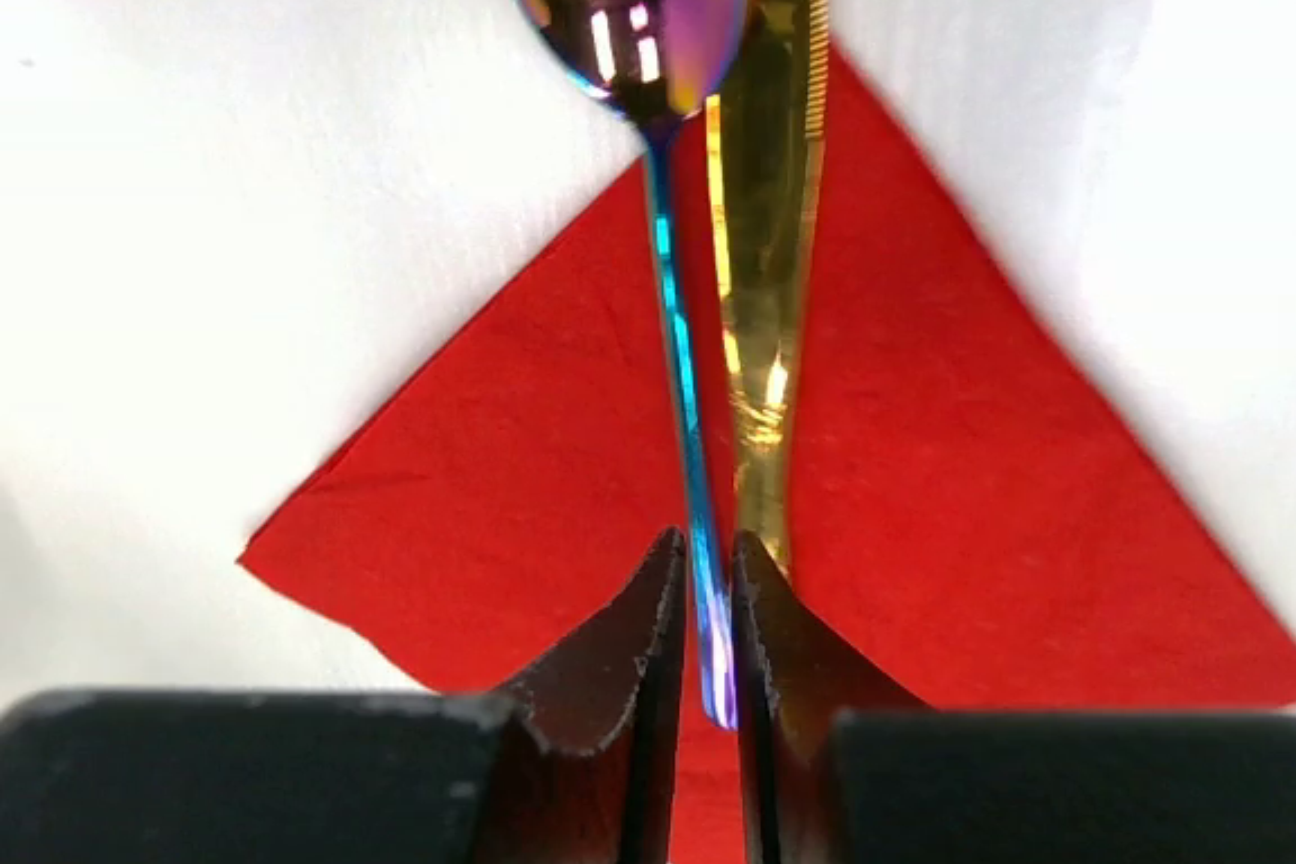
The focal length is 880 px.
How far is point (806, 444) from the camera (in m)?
0.194
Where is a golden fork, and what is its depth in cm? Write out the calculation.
Position in the image: (766, 237)
Opposite edges: (713, 230), (812, 234)
Size in the image = √((812 - 713)² + (234 - 230)²) = 99 px
Real size ≈ 1.9 cm
Distance = focal length × real size / size in the image = 880 × 1.9 / 99 = 16.9 cm
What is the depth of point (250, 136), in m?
0.175
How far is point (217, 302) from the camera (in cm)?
20.0
